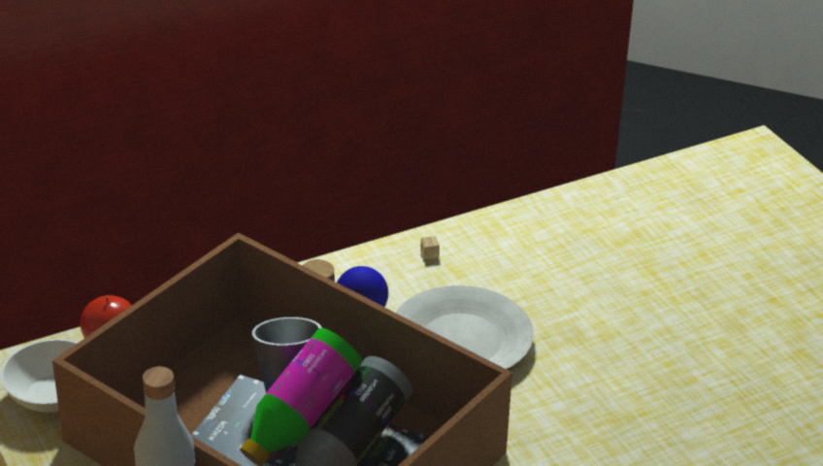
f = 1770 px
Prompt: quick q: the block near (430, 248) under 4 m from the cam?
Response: yep

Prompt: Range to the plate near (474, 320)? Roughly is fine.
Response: 2.2 m

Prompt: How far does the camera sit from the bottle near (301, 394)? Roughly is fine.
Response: 1.9 m

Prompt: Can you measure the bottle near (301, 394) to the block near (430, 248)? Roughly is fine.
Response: 0.4 m

